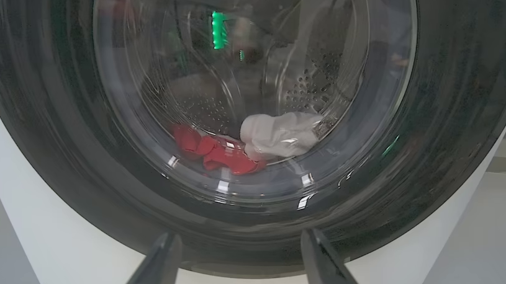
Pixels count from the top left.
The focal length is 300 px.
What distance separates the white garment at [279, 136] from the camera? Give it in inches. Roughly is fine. 16 in
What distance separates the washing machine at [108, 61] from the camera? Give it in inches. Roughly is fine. 11 in
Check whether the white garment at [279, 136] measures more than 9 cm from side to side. no
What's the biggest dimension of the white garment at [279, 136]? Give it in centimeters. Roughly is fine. 10 cm
